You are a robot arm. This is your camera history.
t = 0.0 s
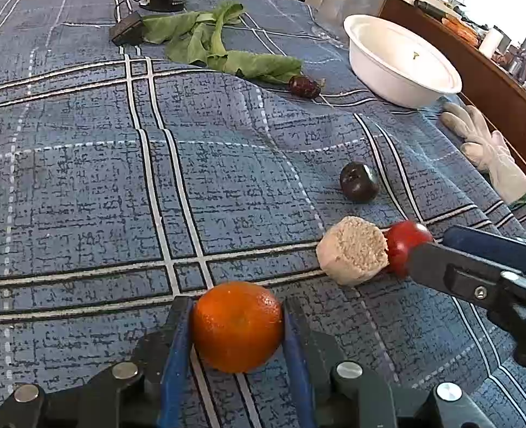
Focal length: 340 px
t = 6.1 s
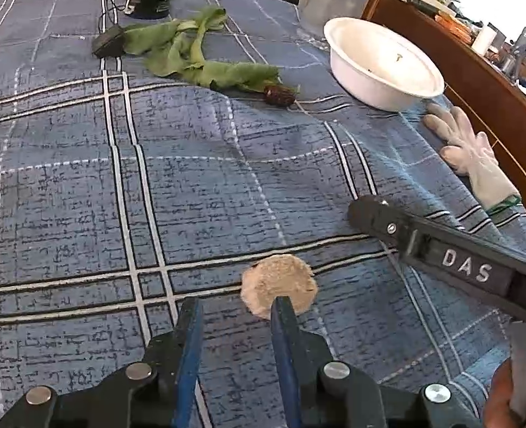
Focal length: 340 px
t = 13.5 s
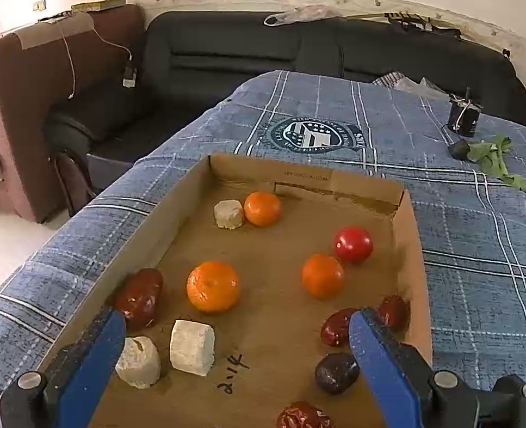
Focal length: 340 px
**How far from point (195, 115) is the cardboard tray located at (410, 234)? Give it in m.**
1.33 metres.

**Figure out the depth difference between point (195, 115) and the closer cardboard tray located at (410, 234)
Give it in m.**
1.18 metres.

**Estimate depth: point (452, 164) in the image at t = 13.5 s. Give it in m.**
0.41 metres.

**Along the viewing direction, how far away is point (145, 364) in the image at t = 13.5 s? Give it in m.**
0.16 metres.

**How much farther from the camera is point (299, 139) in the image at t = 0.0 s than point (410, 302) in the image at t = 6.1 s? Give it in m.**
0.03 metres.

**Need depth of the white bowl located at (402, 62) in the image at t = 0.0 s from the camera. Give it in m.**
0.37 metres.

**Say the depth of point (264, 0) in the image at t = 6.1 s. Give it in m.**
0.48 metres.

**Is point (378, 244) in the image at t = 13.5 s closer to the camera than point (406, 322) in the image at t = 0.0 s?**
No.

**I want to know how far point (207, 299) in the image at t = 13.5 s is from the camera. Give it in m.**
0.21 metres.

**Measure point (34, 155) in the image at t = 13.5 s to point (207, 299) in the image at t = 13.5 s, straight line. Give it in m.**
1.43 metres.

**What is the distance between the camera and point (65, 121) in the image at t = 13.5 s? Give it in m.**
1.18 metres.

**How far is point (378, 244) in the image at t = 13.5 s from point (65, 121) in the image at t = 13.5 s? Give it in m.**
1.34 metres.

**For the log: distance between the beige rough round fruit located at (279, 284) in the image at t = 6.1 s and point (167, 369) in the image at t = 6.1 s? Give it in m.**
0.08 metres.

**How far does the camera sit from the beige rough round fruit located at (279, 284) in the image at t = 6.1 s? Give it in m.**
0.15 metres.

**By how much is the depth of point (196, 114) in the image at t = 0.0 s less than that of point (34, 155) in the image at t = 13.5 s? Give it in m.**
1.01 metres.

